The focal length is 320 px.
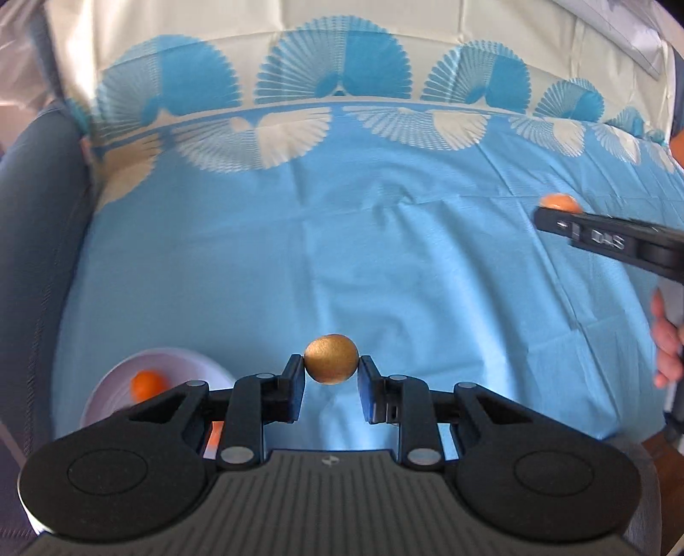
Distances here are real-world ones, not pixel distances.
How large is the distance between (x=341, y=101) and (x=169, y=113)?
0.302 meters

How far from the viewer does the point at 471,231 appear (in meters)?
0.378

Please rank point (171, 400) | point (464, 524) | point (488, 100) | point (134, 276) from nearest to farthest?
point (464, 524), point (171, 400), point (134, 276), point (488, 100)

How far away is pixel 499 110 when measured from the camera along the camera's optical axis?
53.2 centimetres

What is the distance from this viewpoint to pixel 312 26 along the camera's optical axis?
38.2cm

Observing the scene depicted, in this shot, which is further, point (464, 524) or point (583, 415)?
point (583, 415)

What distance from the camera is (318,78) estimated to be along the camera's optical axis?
17.96 inches

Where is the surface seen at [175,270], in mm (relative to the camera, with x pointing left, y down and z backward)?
(190, -19, -351)

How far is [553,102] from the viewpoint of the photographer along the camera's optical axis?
523 mm

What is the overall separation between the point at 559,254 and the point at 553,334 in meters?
0.131

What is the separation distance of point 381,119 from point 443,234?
0.253 m

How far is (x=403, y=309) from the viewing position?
1.080 feet

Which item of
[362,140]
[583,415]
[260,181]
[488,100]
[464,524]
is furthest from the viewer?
[488,100]

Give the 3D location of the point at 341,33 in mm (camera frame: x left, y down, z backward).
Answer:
(-13, -412, -398)

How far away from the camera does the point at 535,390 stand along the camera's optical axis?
0.904ft

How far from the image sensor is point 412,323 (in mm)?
322

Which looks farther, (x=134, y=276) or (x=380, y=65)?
(x=380, y=65)

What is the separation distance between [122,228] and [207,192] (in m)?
0.141

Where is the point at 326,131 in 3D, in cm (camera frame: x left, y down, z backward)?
(1.0, -25.0, -47.3)

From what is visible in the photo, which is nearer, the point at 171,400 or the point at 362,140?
the point at 171,400

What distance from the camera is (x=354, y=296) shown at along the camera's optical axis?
0.338 meters

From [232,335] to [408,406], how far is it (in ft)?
0.865

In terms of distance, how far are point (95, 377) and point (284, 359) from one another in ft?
0.718
